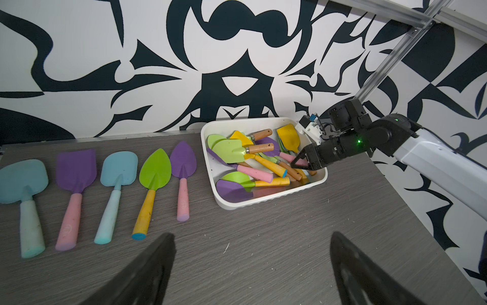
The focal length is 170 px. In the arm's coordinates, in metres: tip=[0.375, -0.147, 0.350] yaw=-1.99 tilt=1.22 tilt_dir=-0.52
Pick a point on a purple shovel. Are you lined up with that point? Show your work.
Purple shovel: pixel (183, 159)
Going straight down, the gripper lands at: (205, 292)
Offset right in the picture ≈ -0.106 m
Offset up in the picture ≈ 0.273 m
Picture right, in the arm's axes = (cos(yaw), sin(yaw)) = (cos(-1.99), sin(-1.99)) = (-0.407, -0.913)
Picture up, in the arm's axes = (-sin(yaw), cos(yaw)) = (0.913, -0.407)
Move = offset right × picture right + offset up × picture up = -0.106 × (-0.407, -0.913) + 0.273 × (0.913, -0.407) = (0.292, -0.014) m
New position = tip + move = (0.375, -0.147) + (0.292, -0.014) = (0.667, -0.161) m
Length of the move = √(0.292² + (-0.014)²) = 0.292 m
Lined up (within 0.02 m)? 0.292 ≥ 0.02, so no
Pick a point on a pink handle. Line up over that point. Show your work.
Pink handle: pixel (68, 232)
Going straight down, the gripper lands at: (205, 292)
Offset right in the picture ≈ -0.260 m
Offset up in the picture ≈ 0.076 m
Picture right, in the arm's axes = (cos(yaw), sin(yaw)) = (cos(-1.99), sin(-1.99)) = (-0.407, -0.913)
Picture up, in the arm's axes = (-sin(yaw), cos(yaw)) = (0.913, -0.407)
Move = offset right × picture right + offset up × picture up = -0.260 × (-0.407, -0.913) + 0.076 × (0.913, -0.407) = (0.175, 0.206) m
New position = tip + move = (0.375, -0.147) + (0.175, 0.206) = (0.550, 0.059) m
Length of the move = √(0.175² + 0.206²) = 0.270 m
Already lined up (within 0.02 m)? 0.270 ≥ 0.02, so no
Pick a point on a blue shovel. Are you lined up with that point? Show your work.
Blue shovel: pixel (119, 170)
Going straight down, the gripper lands at: (205, 292)
Offset right in the picture ≈ -0.239 m
Offset up in the picture ≈ 0.209 m
Picture right, in the arm's axes = (cos(yaw), sin(yaw)) = (cos(-1.99), sin(-1.99)) = (-0.407, -0.913)
Picture up, in the arm's axes = (-sin(yaw), cos(yaw)) = (0.913, -0.407)
Move = offset right × picture right + offset up × picture up = -0.239 × (-0.407, -0.913) + 0.209 × (0.913, -0.407) = (0.288, 0.133) m
New position = tip + move = (0.375, -0.147) + (0.288, 0.133) = (0.663, -0.014) m
Length of the move = √(0.288² + 0.133²) = 0.317 m
Lined up (within 0.02 m)? 0.317 ≥ 0.02, so no
